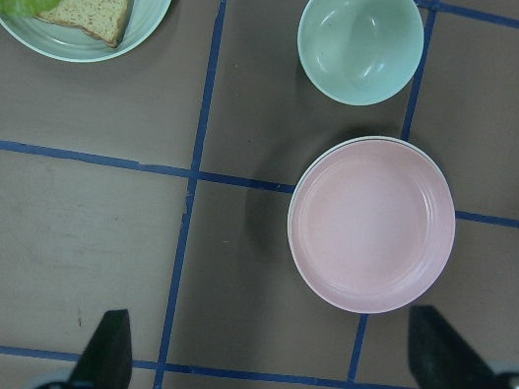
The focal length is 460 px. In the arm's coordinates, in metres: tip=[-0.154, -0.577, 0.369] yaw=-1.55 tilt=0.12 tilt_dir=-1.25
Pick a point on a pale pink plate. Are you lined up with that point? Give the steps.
Pale pink plate: pixel (371, 221)
Spot straight below the gripper: (208, 178)
Gap right in the picture: about 0.197 m
Gap up in the picture: about -0.057 m
Picture right, in the arm's axes = (cos(yaw), sin(yaw)) = (cos(-1.55), sin(-1.55)) = (0.021, -1.000)
Picture up, in the arm's axes = (-sin(yaw), cos(yaw)) = (1.000, 0.021)
Move = gap right * picture right + gap up * picture up = 0.197 * (0.021, -1.000) + (-0.057) * (1.000, 0.021) = (-0.053, -0.198) m
New position = tip + move = (-0.154, -0.577) + (-0.053, -0.198) = (-0.207, -0.775) m
Distance to move = sqrt((-0.053)^2 + (-0.198)^2) = 0.205 m
Lined up (within 0.02 m)? 0.205 >= 0.02, so no
